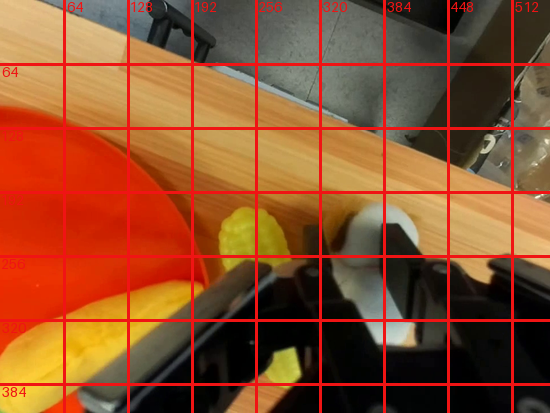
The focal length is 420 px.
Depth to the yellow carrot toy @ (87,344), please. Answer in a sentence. The yellow carrot toy @ (87,344) lies at roughly 19.1 centimeters from the camera.
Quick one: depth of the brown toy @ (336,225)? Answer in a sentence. The camera sees the brown toy @ (336,225) at a depth of 20.2 centimeters.
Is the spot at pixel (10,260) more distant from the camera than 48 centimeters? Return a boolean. False
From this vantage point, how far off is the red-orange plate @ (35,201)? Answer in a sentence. Measured from the camera, the red-orange plate @ (35,201) is 20.9 centimeters away.
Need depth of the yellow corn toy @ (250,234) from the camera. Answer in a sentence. From the viewpoint of this photo, the yellow corn toy @ (250,234) is 18.6 centimeters away.
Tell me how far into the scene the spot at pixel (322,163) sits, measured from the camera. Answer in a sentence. From the viewpoint of this photo, the spot at pixel (322,163) is 20.0 centimeters away.
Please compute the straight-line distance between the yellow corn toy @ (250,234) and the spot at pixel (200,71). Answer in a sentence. The yellow corn toy @ (250,234) and the spot at pixel (200,71) sit about 7.8 centimeters from each other.
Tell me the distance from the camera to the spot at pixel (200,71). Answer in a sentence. From the viewpoint of this photo, the spot at pixel (200,71) is 19.3 centimeters away.
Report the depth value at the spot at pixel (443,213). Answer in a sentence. The spot at pixel (443,213) is at a depth of 20.3 centimeters.
